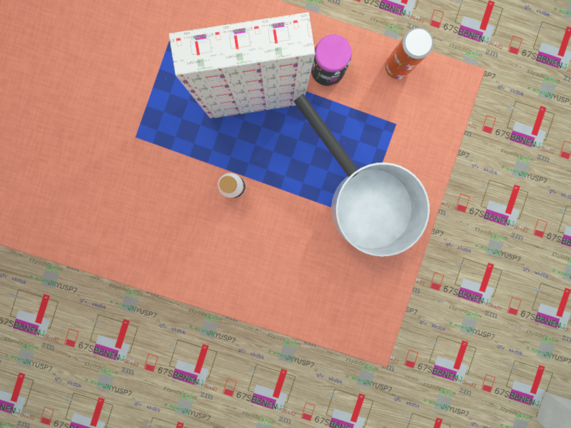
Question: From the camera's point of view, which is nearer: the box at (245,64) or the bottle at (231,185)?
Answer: the box

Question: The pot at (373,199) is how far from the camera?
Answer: 88.4 centimetres

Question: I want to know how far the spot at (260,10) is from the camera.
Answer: 87.6 centimetres

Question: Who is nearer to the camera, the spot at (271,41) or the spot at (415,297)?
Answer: the spot at (271,41)

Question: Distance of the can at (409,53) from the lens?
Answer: 75.1 centimetres

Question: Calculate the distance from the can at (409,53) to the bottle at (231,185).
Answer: 38.0 centimetres

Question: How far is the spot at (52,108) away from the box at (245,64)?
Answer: 50.5 centimetres

